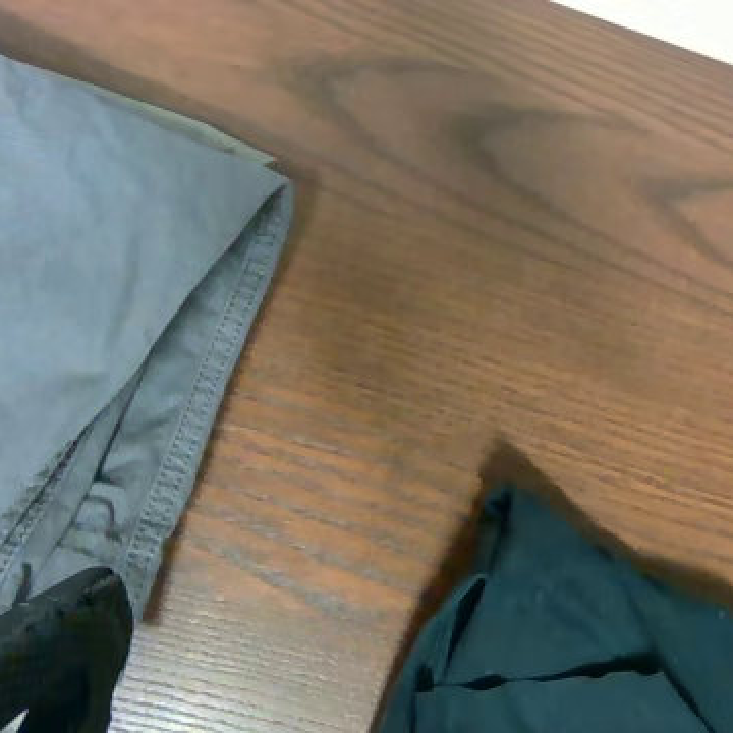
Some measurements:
Operator: What left-right and up-down translation of the end effector aligns it with the black fabric at (565, 644), leaving depth alone?
Robot: 57 mm to the right, 174 mm down.
Operator: From the fingertips, how far forward (along the gripper axis) is the black fabric at (565, 644)?
Robot: Approximately 144 mm.
